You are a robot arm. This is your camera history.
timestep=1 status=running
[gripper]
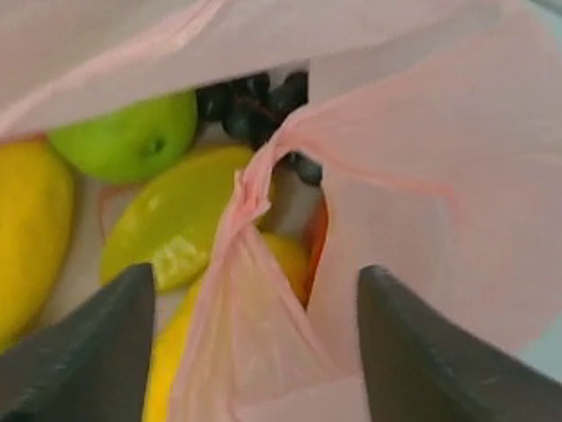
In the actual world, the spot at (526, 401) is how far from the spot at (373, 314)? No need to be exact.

0.05 m.

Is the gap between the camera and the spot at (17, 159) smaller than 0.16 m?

Nope.

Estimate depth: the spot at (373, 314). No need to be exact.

0.13 m.

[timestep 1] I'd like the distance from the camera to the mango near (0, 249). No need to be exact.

0.33 m.

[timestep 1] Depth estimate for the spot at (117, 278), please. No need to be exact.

0.14 m.

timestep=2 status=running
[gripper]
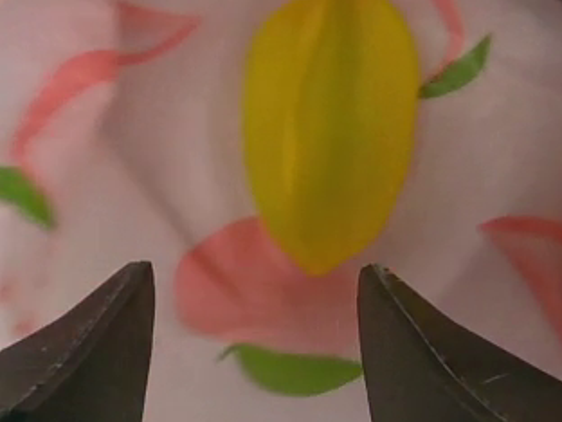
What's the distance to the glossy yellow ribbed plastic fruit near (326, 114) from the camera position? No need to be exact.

0.22 m.

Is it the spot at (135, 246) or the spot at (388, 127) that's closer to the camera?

The spot at (388, 127).

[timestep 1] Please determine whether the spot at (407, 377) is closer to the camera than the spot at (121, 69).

Yep.

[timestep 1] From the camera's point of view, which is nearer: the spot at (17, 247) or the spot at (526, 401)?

The spot at (526, 401).

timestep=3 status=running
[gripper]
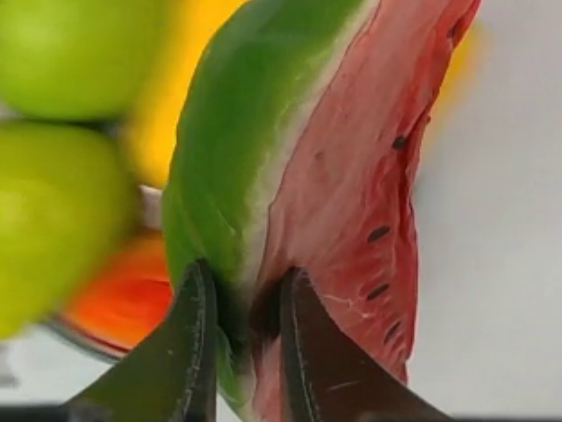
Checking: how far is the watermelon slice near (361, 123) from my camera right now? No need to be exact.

0.13 m.

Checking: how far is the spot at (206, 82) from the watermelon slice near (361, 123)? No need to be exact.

0.03 m.

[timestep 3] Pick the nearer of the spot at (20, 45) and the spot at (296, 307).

The spot at (296, 307).

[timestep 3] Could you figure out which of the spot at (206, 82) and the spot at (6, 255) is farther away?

The spot at (6, 255).

